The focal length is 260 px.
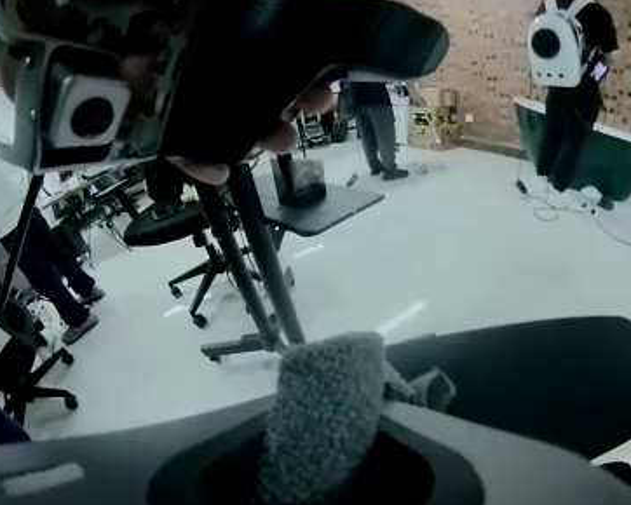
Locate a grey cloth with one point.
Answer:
(326, 415)

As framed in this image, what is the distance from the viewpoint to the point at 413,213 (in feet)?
5.879

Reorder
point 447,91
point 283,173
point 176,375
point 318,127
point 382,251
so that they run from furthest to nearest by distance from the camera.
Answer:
1. point 318,127
2. point 447,91
3. point 382,251
4. point 176,375
5. point 283,173

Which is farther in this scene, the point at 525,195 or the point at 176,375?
the point at 525,195

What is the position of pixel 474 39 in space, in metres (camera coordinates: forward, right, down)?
(2.235, 1.787, -2.466)

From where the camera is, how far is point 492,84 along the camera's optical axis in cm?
235.8

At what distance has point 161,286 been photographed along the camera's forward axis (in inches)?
63.16

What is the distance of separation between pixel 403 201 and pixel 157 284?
189.1 cm

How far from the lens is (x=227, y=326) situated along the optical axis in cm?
119.8

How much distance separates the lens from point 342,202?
0.582 meters

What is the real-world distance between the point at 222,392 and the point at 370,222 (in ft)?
4.508

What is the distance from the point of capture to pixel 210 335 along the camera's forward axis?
116.6cm

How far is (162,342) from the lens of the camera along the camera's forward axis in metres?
1.180

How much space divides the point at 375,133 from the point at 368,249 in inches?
49.84

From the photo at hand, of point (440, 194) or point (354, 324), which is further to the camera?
point (440, 194)

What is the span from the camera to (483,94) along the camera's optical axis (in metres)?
2.518

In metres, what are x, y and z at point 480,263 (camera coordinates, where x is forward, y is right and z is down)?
(1.235, 0.861, 0.056)

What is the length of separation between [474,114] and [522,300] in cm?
282.2
